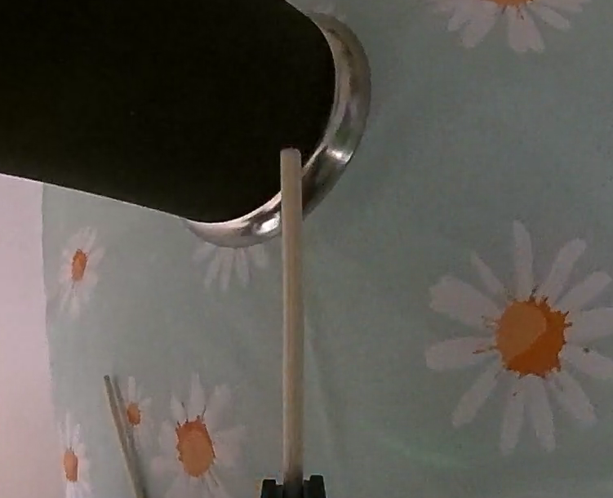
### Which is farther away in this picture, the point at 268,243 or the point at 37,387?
The point at 37,387 is deeper.

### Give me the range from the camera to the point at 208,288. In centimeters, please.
The point at 208,288 sits about 22.7 cm away.

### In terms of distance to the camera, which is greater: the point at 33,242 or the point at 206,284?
The point at 33,242 lies farther out.

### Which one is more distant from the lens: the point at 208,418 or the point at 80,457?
It's the point at 80,457.

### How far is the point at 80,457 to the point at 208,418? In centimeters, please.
Roughly 13.2 cm in a straight line.

